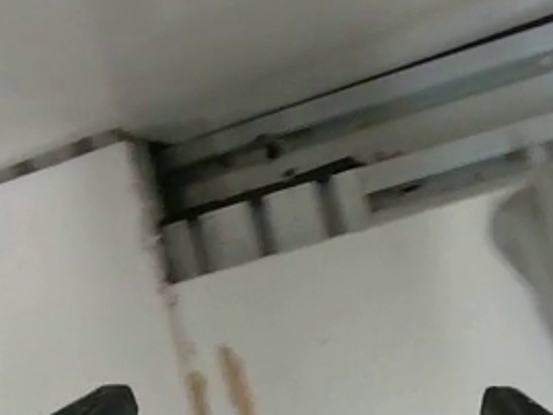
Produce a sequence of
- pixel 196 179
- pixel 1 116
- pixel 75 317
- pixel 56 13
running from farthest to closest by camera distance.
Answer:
pixel 196 179 > pixel 75 317 > pixel 1 116 > pixel 56 13

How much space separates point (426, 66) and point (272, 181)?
0.268 ft

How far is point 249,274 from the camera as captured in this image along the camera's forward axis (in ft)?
1.040

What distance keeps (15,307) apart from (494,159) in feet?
0.674

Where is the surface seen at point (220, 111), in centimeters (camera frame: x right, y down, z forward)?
(-2.3, -4.0, 35.4)

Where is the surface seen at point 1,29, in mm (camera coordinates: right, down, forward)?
(-75, -48, 236)

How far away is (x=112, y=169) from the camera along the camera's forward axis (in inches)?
13.27

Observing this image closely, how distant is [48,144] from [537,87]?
0.199 meters

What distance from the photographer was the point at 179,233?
0.345m

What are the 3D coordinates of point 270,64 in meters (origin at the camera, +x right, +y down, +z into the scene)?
(-0.002, -0.054, 0.322)

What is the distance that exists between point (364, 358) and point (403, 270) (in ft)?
0.119

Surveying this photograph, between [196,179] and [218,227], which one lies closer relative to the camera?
[218,227]

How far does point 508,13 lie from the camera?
33.2cm

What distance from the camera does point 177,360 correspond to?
1.046 ft

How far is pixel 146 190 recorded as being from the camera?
345mm

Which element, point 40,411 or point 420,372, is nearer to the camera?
point 420,372

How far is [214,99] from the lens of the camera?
33.8 centimetres

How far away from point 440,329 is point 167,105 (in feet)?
0.457

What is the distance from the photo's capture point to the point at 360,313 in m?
0.298

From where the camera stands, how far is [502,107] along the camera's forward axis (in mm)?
326

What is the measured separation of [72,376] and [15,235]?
65 millimetres

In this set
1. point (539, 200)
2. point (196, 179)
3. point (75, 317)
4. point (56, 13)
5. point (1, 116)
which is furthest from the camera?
point (196, 179)

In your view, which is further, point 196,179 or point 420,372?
point 196,179
